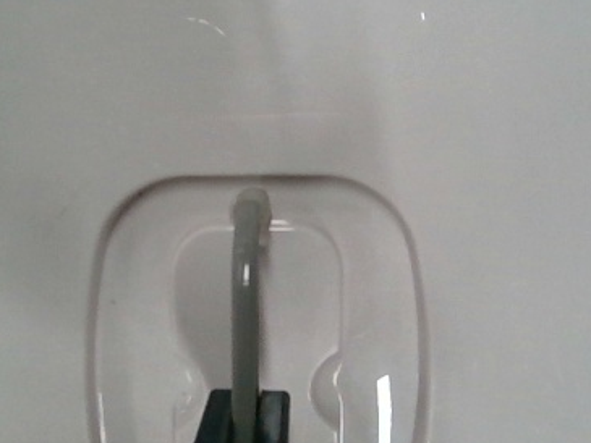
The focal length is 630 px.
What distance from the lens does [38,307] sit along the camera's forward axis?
178 mm

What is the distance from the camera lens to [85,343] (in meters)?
0.18

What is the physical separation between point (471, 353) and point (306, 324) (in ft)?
0.15

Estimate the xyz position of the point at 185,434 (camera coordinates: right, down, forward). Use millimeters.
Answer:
(-32, 62, 183)

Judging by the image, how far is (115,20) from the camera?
164 mm

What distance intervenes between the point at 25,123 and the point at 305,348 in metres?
0.10

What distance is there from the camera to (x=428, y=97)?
0.17 metres

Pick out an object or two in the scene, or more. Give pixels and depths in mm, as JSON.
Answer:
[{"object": "thin grey handle", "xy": [245, 301], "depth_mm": 164}]

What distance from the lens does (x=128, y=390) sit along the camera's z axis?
18.2cm

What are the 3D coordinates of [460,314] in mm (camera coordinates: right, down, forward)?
(45, 25, 172)

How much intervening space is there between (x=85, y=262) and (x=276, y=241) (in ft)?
0.18

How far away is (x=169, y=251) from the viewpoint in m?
0.17

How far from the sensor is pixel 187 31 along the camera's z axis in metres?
0.16

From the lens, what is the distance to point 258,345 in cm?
16.5

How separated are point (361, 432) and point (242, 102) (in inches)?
3.86
